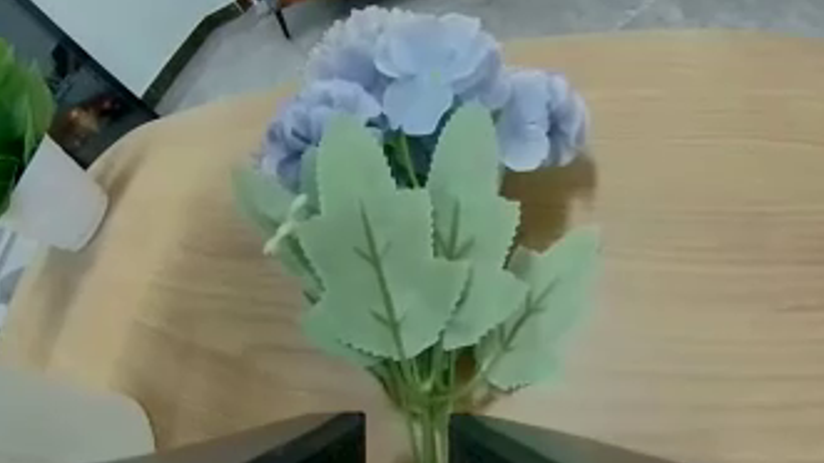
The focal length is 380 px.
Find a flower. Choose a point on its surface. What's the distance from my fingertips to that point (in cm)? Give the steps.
Where the fingertips would meet: at (379, 405), depth ≈ 10.7 cm
Flower: at (314, 105), depth ≈ 12.2 cm
Forward = object depth - fingertip depth = 12.2 - 10.7 = 1.5 cm
Right of the fingertips ≈ -2.3 cm
Down from the fingertips ≈ -9.4 cm
Distance = sqrt(forward^2 + right^2 + down^2) = sqrt(1.5^2 + (-2.3)^2 + (-9.4)^2) = 9.8 cm
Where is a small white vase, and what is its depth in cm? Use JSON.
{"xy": [53, 207], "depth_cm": 29.6}
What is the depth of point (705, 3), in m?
0.730
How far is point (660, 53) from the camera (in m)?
0.176
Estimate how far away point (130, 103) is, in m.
1.225
